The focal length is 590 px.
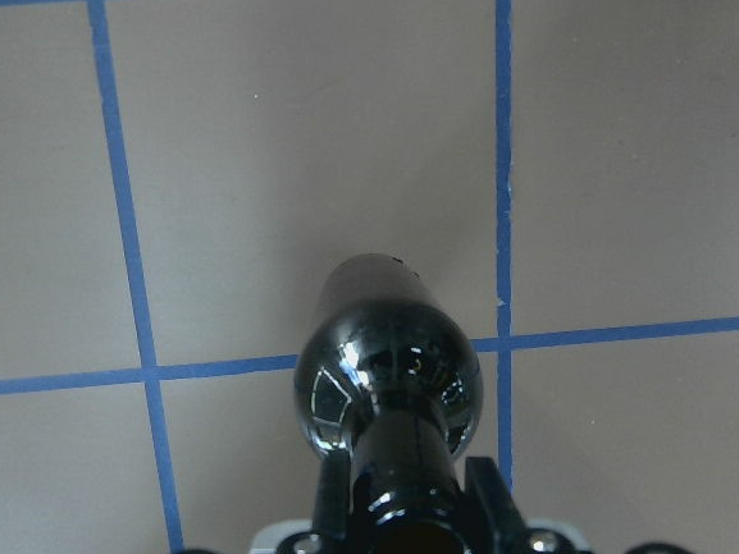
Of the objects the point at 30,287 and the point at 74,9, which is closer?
the point at 74,9

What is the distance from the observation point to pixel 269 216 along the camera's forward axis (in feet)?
1.250

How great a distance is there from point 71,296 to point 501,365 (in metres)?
0.292

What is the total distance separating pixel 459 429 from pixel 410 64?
238 millimetres

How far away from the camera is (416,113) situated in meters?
0.373

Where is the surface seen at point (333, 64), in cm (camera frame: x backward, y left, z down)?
(-36.3, 2.2, -13.0)

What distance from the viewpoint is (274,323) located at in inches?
15.63

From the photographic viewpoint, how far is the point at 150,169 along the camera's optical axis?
1.212ft

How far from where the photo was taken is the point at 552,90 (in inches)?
14.76

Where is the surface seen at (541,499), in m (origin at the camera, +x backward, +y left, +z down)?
(-0.440, -0.127, 0.165)

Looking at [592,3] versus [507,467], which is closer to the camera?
[592,3]

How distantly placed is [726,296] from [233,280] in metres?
0.339

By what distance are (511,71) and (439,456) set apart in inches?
11.12

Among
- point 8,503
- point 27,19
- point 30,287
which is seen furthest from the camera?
point 8,503

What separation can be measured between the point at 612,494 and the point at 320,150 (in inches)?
13.00

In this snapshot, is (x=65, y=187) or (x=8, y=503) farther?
(x=8, y=503)

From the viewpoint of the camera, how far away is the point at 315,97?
1.203 feet

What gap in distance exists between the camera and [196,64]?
358 mm

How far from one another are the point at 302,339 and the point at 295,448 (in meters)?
0.081

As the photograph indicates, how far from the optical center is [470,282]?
400mm

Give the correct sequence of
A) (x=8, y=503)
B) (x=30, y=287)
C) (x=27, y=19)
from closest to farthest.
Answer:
(x=27, y=19), (x=30, y=287), (x=8, y=503)

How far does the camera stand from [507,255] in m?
0.397

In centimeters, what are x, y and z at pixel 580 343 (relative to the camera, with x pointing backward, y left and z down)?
(-41.5, -14.7, 4.7)
